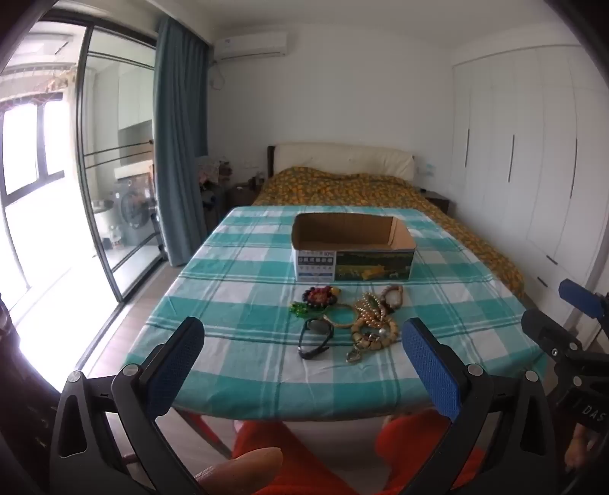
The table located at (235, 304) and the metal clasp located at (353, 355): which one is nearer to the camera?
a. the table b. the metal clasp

b.

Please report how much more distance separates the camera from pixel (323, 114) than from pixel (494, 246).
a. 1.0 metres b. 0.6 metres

b.

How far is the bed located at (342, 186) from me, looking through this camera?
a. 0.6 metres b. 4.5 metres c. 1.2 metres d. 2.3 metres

d.

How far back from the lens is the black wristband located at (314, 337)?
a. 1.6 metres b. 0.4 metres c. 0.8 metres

b.

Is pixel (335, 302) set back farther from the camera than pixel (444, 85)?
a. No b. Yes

a.

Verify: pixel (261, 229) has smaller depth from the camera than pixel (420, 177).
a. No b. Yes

b.

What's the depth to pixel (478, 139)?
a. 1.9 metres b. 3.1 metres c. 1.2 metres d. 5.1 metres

a.

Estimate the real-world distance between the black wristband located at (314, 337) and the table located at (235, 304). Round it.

0.2 metres

